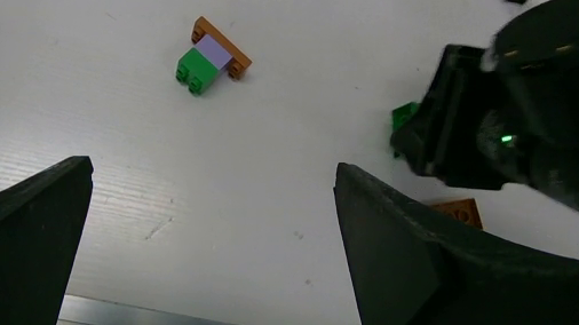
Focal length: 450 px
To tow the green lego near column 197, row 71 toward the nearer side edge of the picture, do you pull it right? No
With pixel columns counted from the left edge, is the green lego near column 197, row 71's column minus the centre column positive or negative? Negative
